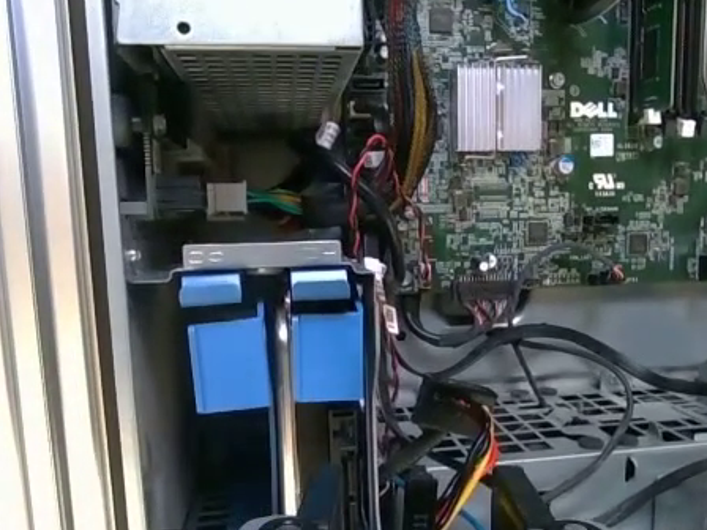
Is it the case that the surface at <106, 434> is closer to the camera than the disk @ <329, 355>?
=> Nope.
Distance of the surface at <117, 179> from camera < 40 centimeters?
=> Yep.
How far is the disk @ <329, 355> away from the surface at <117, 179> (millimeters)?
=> They're about 75 millimeters apart.
